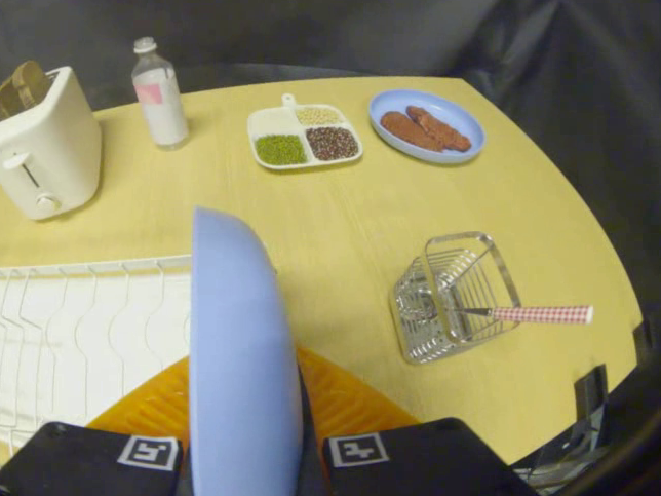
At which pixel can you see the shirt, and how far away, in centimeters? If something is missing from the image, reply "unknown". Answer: unknown
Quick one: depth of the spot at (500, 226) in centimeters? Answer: Roughly 43.0 cm from the viewpoint.
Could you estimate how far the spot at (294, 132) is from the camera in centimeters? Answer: Depth: 48.0 cm.
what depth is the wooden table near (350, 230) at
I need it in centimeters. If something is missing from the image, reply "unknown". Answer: The camera is 39.7 cm from the wooden table near (350, 230).
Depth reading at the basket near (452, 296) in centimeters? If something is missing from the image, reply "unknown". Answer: The basket near (452, 296) sits about 34.4 cm away.
